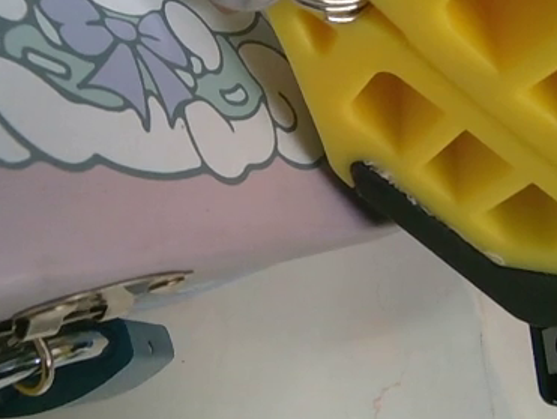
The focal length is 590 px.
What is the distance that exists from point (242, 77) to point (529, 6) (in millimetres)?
36

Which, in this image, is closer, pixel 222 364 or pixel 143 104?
pixel 143 104

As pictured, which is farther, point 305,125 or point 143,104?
point 305,125

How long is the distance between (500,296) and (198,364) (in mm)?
90

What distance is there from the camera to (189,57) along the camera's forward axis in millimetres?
72

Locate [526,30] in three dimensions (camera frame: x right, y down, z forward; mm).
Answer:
(27, -19, 62)

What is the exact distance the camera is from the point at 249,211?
72 millimetres

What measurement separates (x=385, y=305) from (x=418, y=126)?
180mm

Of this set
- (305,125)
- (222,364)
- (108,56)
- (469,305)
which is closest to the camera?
(108,56)

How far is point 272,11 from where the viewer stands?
0.073 meters

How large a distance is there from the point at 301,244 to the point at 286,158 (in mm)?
12

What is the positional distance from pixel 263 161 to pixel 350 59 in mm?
17

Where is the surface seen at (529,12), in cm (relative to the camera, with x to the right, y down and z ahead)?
(2.7, -2.1, 6.2)

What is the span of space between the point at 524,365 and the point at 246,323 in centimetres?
24.0

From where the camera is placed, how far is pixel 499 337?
13.36 inches

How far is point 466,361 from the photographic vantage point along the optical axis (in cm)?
29.3

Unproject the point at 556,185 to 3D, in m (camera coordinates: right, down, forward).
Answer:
(0.034, -0.003, 0.073)

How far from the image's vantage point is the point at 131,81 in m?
0.063

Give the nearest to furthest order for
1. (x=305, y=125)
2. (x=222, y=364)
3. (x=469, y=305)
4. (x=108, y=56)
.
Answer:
(x=108, y=56) → (x=305, y=125) → (x=222, y=364) → (x=469, y=305)

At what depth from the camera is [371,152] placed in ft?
0.269

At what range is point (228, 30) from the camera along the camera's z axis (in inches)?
3.12

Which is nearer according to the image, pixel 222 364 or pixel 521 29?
pixel 521 29

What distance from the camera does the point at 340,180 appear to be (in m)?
0.090
